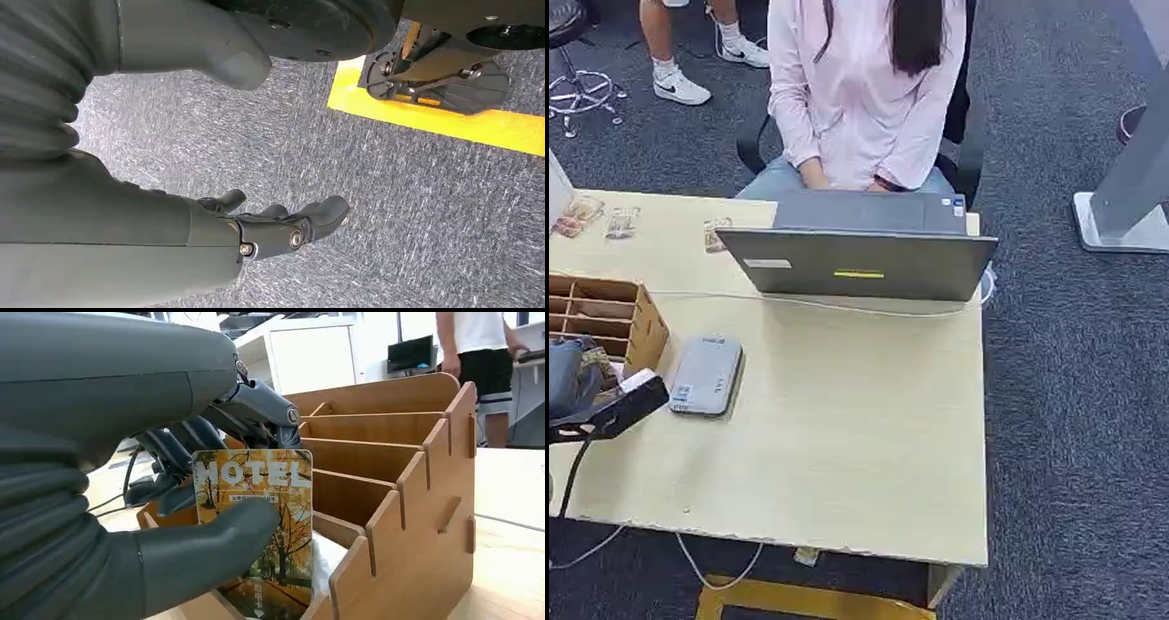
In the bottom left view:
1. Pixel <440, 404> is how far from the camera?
Somewhere near 16.2 centimetres.
